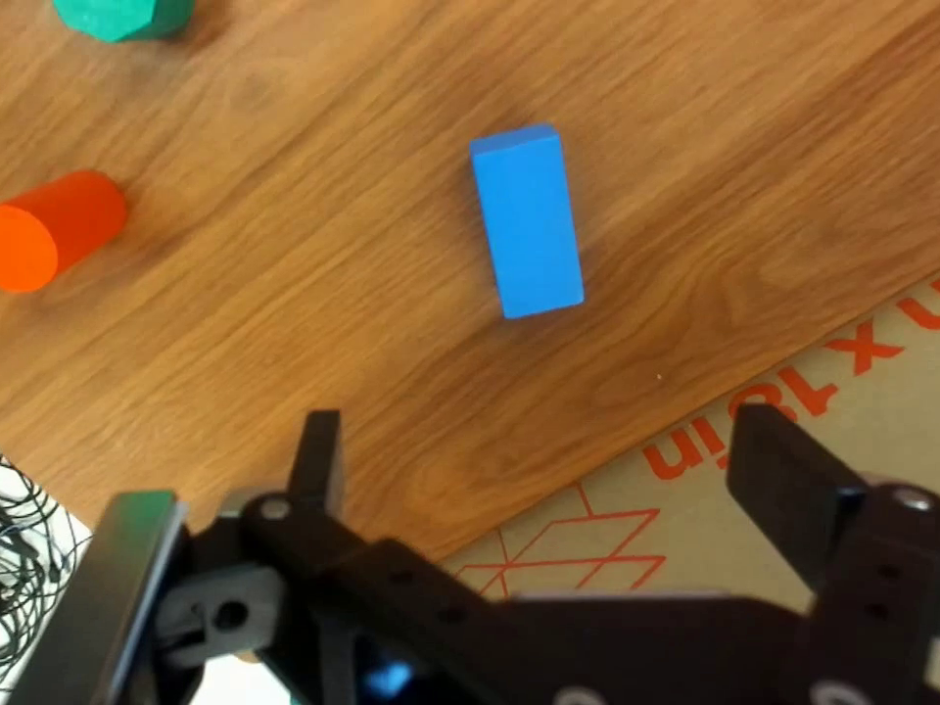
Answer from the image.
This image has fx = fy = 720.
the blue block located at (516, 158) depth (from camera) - 235 millimetres.
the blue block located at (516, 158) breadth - 28 millimetres.
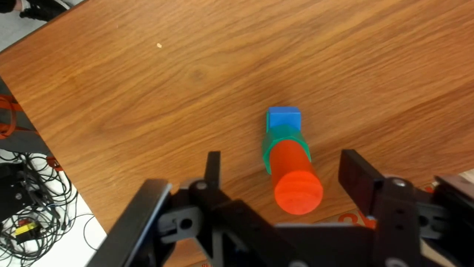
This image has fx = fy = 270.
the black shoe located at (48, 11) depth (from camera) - 916 millimetres.
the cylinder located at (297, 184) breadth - 30 millimetres.
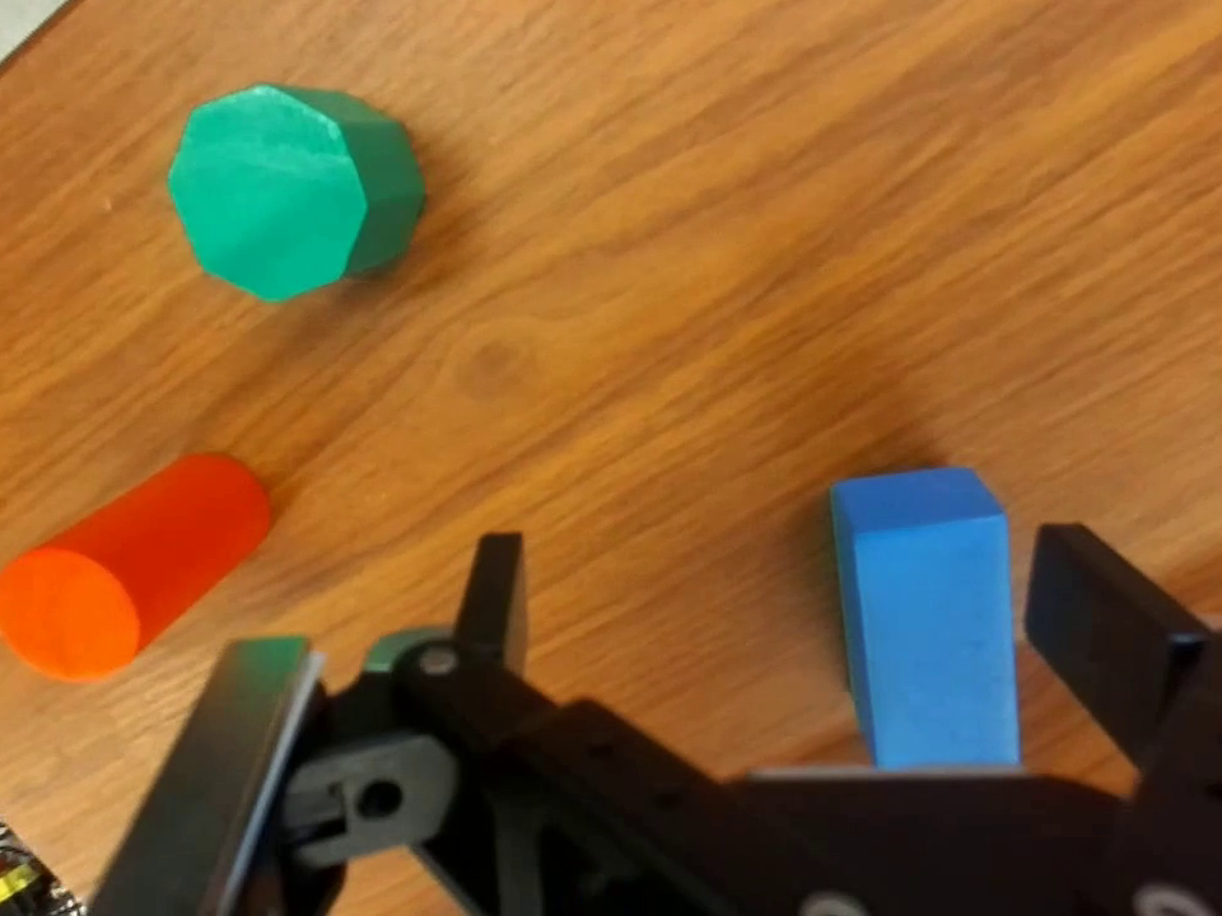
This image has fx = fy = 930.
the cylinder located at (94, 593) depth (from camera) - 185 millimetres.
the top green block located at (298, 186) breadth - 50 millimetres.
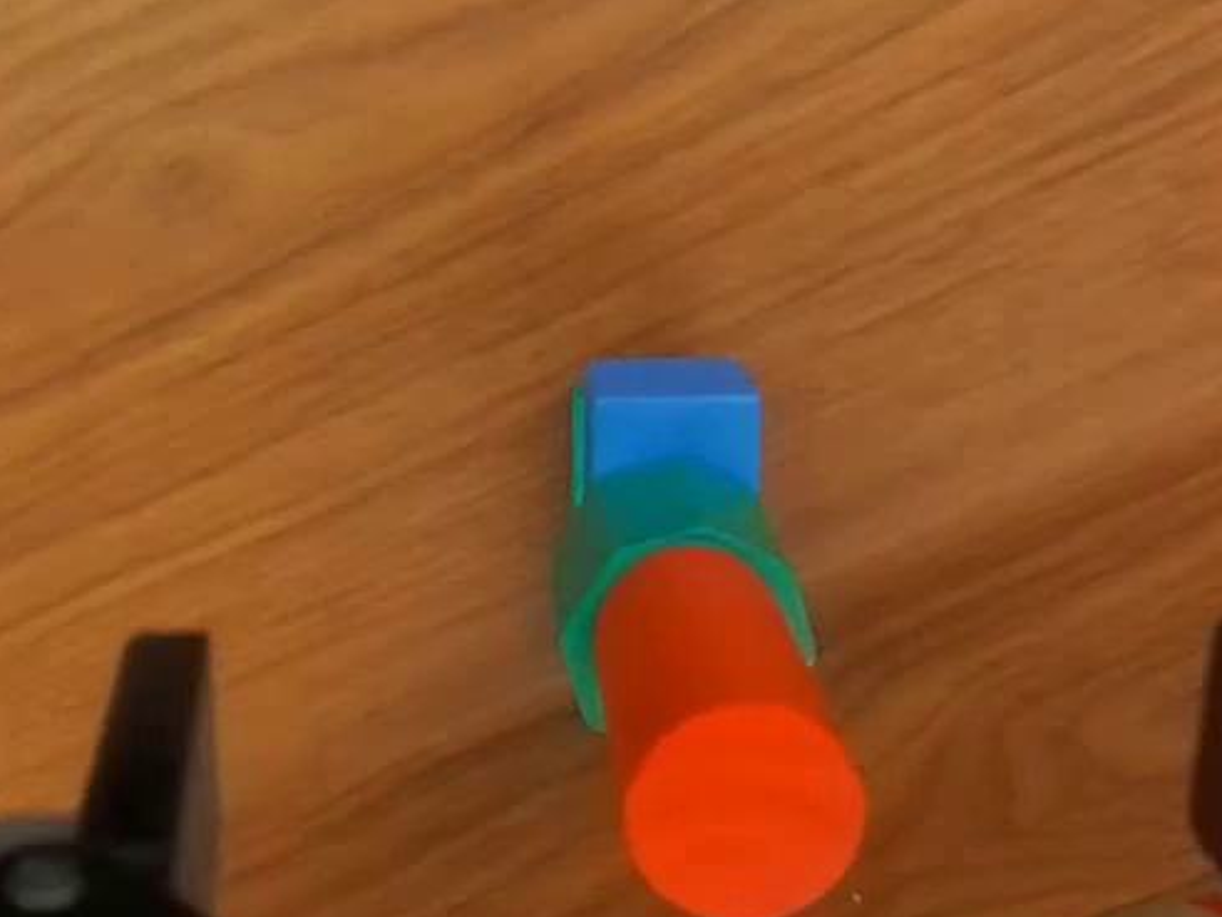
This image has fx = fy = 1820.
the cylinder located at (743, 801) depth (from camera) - 233 millimetres.
